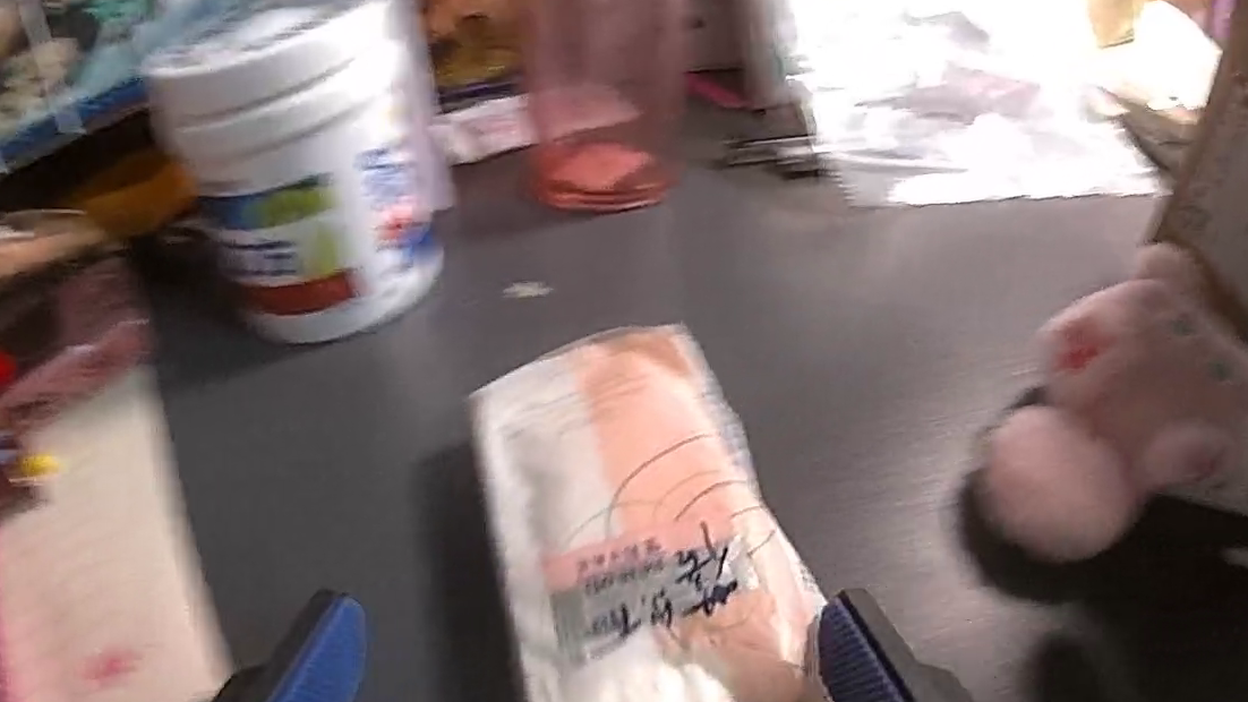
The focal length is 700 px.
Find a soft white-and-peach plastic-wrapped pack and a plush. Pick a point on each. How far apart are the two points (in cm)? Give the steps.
Soft white-and-peach plastic-wrapped pack: at (654, 609), depth ≈ 11.3 cm
Plush: at (1139, 428), depth ≈ 12.5 cm
Offset across the image ≈ 12.1 cm
Depth offset = 12.5 - 11.3 = 1.2 cm
Total distance = sqrt(offset across the image^2 + depth offset^2) = sqrt(12.1^2 + 1.2^2) = 12.2 cm
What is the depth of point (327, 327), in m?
0.196
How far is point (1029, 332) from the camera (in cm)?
19.1
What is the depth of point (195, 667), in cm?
13.0
